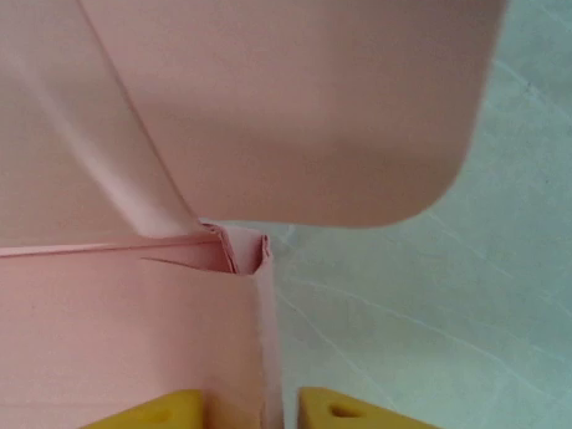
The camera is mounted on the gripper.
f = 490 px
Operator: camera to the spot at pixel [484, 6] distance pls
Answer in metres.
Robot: around 0.109 metres
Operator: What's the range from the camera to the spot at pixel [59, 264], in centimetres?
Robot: around 12.4 centimetres
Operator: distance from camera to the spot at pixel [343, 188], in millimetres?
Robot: around 117 millimetres
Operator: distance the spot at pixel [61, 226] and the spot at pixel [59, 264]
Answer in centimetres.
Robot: around 1.0 centimetres
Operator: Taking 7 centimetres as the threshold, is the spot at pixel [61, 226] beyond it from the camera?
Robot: yes
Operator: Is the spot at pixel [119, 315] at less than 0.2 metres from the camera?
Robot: yes
